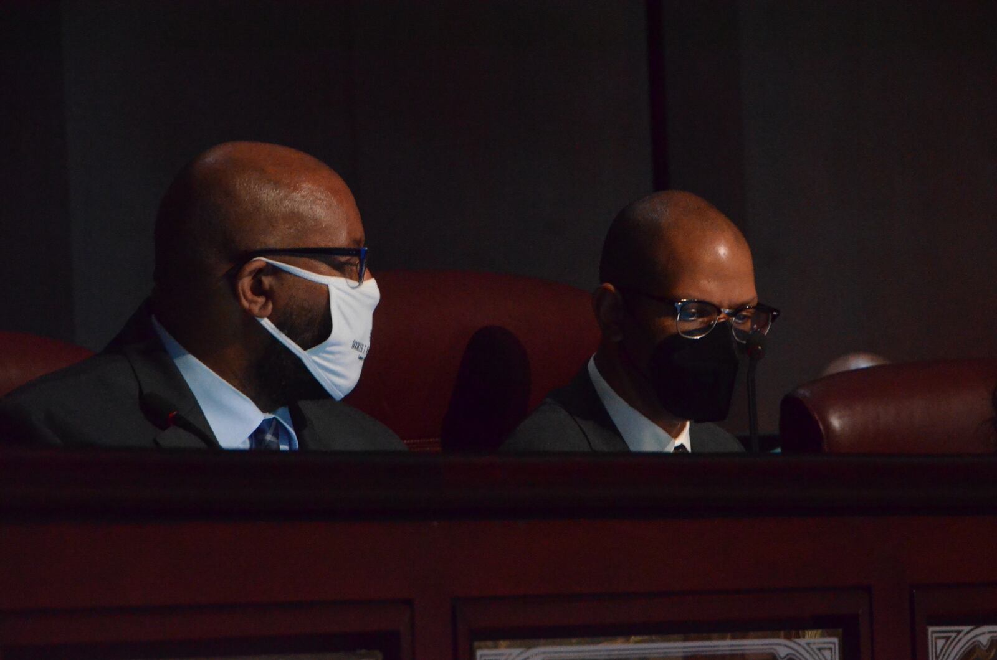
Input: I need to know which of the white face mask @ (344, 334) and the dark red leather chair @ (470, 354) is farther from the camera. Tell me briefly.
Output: The dark red leather chair is the farther one.
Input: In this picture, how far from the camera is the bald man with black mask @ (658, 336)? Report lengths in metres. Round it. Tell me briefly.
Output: It's 1.9 m away.
